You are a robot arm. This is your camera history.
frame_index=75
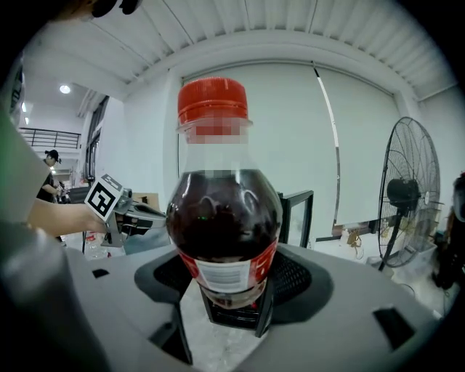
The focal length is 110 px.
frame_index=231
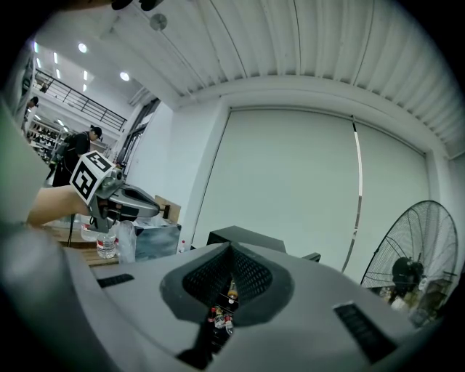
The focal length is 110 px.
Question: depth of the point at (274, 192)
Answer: 104.2 cm.

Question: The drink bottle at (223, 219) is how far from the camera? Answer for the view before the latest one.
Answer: 5.6 cm.

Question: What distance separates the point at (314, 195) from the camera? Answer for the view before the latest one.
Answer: 89.7 cm.

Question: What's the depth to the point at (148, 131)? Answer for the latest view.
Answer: 198.6 cm.

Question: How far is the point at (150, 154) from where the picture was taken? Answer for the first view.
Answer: 102.6 cm.

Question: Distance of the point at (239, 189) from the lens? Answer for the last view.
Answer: 118.6 cm.

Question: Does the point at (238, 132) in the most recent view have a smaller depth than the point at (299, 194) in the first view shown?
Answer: No.

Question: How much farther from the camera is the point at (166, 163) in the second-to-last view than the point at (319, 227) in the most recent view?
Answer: 22.2 cm.

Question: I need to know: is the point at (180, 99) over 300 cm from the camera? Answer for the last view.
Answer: No.

